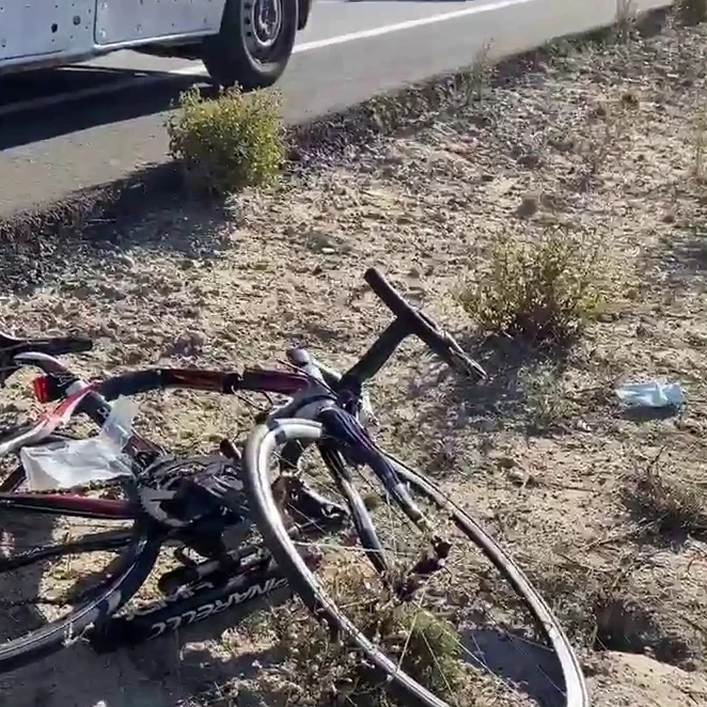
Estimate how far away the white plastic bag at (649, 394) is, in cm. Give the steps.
Edges: (615, 394), (683, 394)
Physical size ≈ 27.6 cm
Size in the image = 683 - 615 = 68 px
Focal length ≈ 1270 px
Distance from the camera = focal length · physical size / size in the image = 1270 · 27.6 / 68 = 515.5 cm
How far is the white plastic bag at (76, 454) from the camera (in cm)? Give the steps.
Edges: (20, 460), (131, 435)
Physical size ≈ 31.1 cm
Size in the image = √((131 - 20)² + (460 - 435)²) = 114 px
Distance from the camera = focal length · physical size / size in the image = 1270 · 31.1 / 114 = 346.5 cm
